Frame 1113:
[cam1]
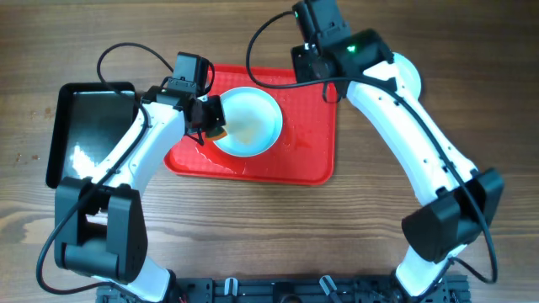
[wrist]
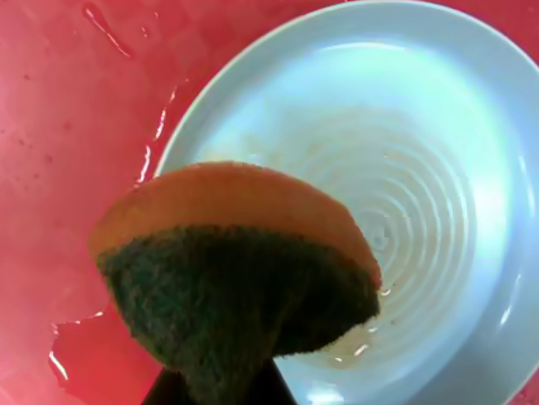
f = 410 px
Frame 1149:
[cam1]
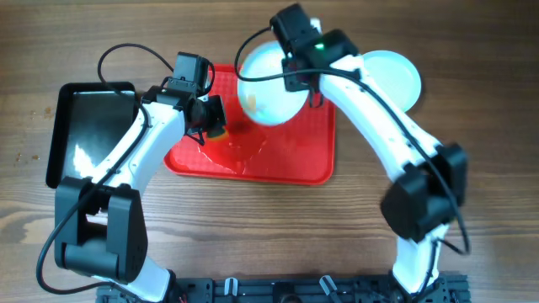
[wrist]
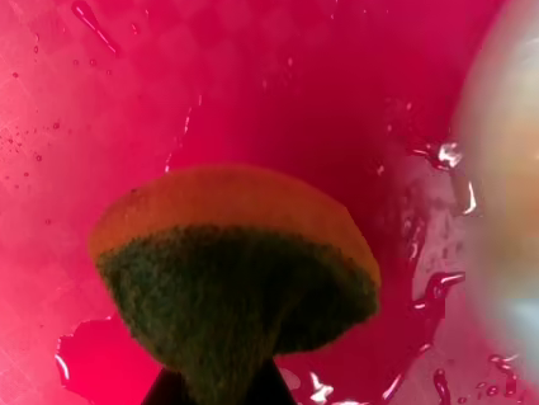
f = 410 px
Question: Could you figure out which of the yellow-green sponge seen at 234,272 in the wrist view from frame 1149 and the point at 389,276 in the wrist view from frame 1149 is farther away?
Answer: the point at 389,276 in the wrist view from frame 1149

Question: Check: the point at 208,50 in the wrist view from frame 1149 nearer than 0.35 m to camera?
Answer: yes

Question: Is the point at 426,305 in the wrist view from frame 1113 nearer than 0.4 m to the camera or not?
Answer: yes

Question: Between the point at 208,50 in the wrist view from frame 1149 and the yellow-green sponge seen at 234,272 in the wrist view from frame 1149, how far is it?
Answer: 0.109 m

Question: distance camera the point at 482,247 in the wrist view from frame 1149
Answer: 0.199 m

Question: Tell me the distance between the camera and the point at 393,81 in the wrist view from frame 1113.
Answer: 0.175 m

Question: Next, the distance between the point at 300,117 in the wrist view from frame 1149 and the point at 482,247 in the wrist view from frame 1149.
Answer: 0.105 m

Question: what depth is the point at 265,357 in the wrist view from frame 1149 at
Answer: 0.073 m

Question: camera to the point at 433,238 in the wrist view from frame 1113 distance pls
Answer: 0.194 m

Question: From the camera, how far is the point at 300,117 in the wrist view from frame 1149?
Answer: 0.169 m

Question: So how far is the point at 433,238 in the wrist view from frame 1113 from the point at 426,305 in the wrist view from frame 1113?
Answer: 0.032 m

